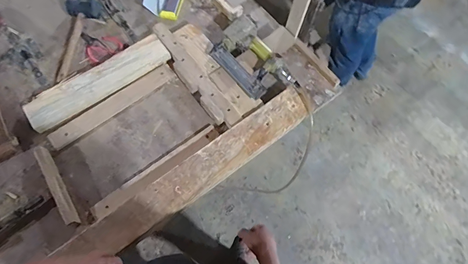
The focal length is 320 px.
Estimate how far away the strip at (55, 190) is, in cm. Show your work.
Opposite edges: (38, 146), (73, 223)
Physical span ≈ 21.4 cm
Span in the image = sqrt((73 - 38)^2 + (223 - 146)^2) = 85 px
Depth = focal length * physical span / span in the image = 320 * 21.4 / 85 = 80.6 cm
